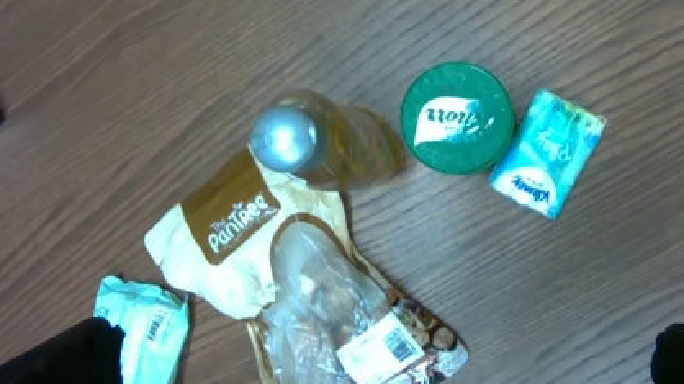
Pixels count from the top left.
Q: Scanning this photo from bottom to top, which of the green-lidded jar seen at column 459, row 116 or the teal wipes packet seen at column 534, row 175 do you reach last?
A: the green-lidded jar
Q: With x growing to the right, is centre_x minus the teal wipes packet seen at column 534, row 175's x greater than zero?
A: no
